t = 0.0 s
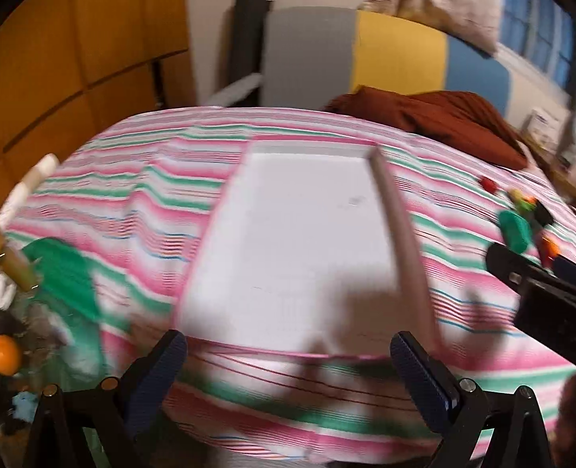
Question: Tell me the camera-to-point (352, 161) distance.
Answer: 34.4 centimeters

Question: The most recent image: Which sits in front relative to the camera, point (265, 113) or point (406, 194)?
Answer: point (406, 194)

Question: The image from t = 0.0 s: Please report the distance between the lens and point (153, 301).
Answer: 18.9 centimeters

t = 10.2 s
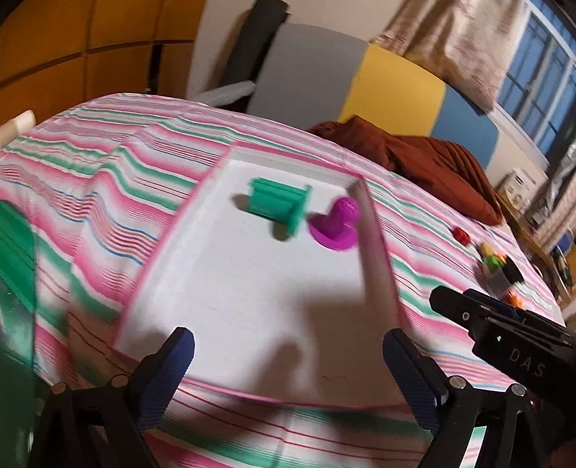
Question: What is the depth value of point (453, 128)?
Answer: 82.7 centimeters

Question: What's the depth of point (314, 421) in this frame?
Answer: 12.2 centimeters

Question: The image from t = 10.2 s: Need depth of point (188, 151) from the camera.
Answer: 32.6 centimeters

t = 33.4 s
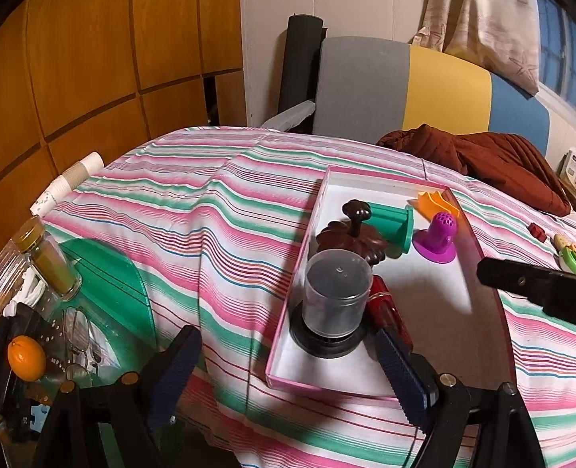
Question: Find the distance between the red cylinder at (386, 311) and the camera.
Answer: 16.1 centimeters

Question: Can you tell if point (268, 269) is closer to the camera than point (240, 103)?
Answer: yes

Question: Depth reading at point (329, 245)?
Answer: 20.8 centimeters

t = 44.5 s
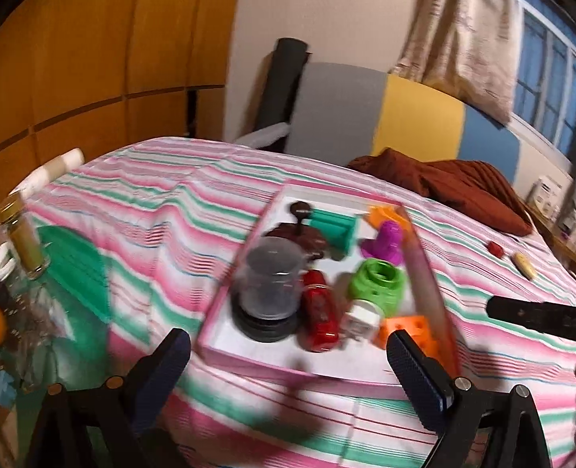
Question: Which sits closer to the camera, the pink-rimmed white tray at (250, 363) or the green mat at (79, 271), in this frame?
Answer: the pink-rimmed white tray

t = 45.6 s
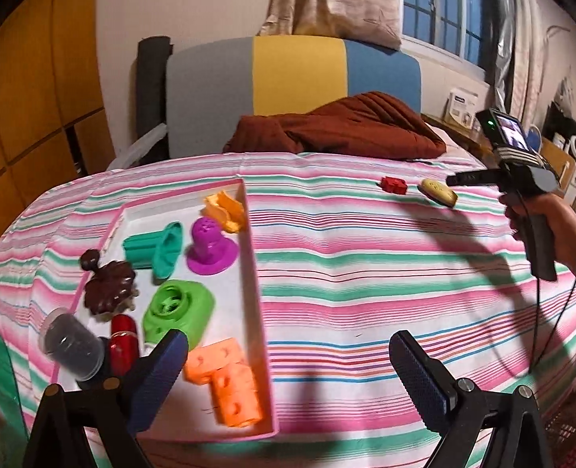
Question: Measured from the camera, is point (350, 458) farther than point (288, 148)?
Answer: no

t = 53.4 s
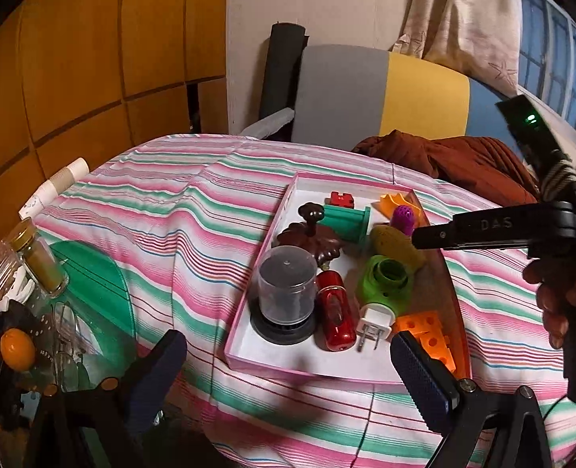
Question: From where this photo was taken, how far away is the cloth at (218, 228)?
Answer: 31.0 centimeters

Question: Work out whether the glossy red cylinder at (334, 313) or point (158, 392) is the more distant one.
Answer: the glossy red cylinder at (334, 313)

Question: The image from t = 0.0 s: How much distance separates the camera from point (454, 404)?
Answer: 5.0 centimeters

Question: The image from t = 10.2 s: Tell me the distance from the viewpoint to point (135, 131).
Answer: 34.6 centimeters

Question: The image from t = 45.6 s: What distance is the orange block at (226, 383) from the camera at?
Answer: 12.9 centimeters

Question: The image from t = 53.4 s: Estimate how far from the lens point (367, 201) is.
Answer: 36.3 centimeters

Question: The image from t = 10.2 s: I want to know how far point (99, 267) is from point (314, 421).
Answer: 20.0 centimeters

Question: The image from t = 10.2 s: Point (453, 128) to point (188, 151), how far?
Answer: 106.3 centimeters

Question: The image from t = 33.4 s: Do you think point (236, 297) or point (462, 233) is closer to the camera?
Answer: point (236, 297)

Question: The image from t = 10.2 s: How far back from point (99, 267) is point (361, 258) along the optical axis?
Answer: 9.0 centimeters

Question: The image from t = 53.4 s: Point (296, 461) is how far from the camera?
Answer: 11.5 centimeters

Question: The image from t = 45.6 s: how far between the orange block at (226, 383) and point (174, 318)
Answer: 5.8 centimeters

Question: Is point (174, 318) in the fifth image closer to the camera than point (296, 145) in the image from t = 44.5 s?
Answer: yes

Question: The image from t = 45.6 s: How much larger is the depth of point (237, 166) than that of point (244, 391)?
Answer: 30.5 centimeters

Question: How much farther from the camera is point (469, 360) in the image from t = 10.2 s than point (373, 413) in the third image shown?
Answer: 6.1 centimeters

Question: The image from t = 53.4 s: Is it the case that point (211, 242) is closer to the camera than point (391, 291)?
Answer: no

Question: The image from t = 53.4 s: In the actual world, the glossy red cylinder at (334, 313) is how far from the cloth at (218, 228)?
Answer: 19.3 centimeters

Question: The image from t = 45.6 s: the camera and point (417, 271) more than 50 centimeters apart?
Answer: no

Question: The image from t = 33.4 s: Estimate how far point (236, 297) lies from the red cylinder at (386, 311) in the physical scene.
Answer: 12.6 centimeters

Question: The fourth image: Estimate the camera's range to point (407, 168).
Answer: 51.8 centimeters

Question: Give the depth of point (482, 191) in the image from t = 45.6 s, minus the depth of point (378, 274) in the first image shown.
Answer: 22.5 centimeters

